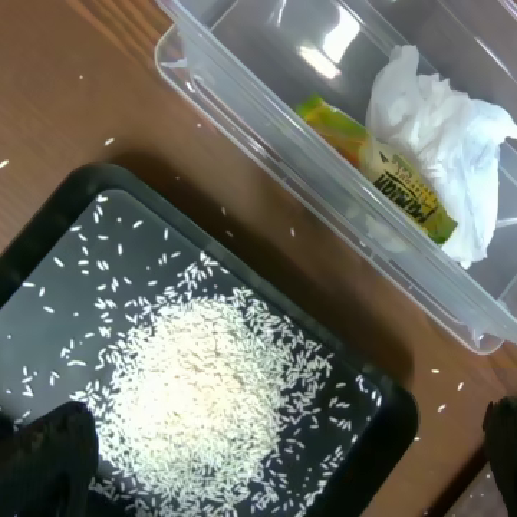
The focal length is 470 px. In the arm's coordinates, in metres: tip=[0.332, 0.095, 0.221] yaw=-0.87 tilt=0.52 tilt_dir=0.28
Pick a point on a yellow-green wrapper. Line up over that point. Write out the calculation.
Yellow-green wrapper: at (408, 187)
Spot straight below the gripper: (208, 313)
Offset right in the image ≈ 0.123 m
Offset up in the image ≈ 0.084 m
Image right, in the arm's axes = (cos(yaw), sin(yaw)) = (cos(-0.87), sin(-0.87)) = (0.645, -0.764)
Image up, in the arm's axes = (-sin(yaw), cos(yaw)) = (0.764, 0.645)
Move = offset right · image right + offset up · image up = 0.123 · (0.645, -0.764) + 0.084 · (0.764, 0.645) = (0.144, -0.040) m
Target = tip + move = (0.332, 0.095) + (0.144, -0.040) = (0.476, 0.055) m
Distance to move = √(0.144² + (-0.040)²) = 0.149 m
Already lined up (within 0.02 m)? 0.149 ≥ 0.02, so no
